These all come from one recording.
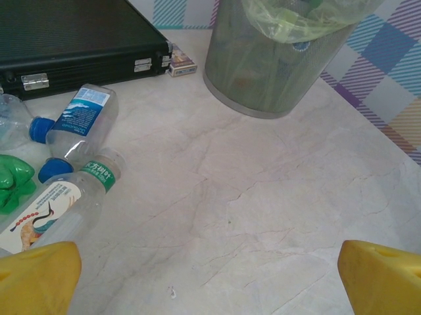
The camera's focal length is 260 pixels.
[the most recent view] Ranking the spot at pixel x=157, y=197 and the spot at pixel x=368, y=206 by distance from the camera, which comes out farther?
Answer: The spot at pixel x=368, y=206
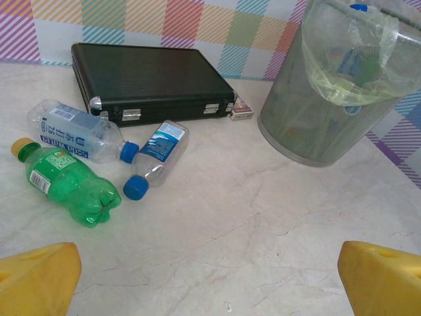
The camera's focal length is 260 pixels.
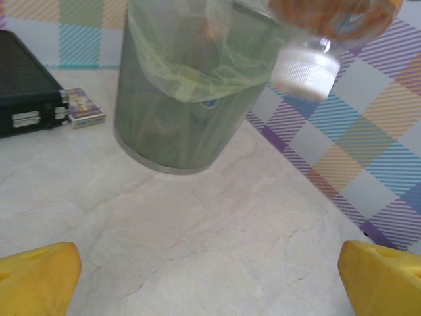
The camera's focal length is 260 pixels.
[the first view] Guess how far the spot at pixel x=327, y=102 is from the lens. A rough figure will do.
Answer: 24 inches
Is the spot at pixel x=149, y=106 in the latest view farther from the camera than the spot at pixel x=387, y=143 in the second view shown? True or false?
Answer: False
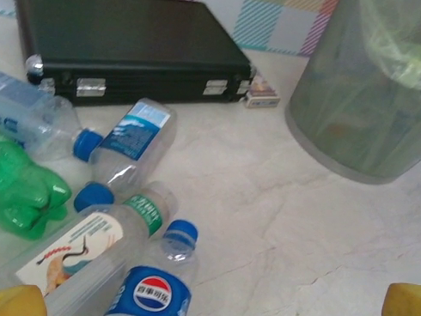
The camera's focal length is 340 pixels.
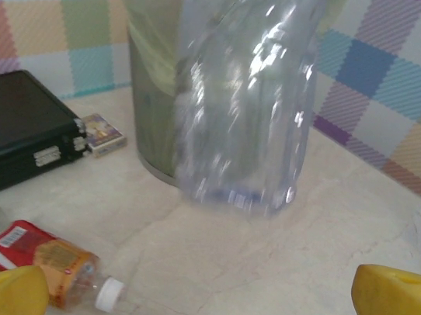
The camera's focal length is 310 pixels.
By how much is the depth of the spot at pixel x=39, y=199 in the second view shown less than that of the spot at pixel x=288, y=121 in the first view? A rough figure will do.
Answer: 7 inches
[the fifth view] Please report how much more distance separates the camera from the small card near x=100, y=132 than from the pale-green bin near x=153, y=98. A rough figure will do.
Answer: 5 inches
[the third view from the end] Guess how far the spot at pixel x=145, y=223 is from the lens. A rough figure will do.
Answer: 14 inches
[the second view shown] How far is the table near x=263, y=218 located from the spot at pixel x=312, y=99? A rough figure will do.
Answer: 9 inches
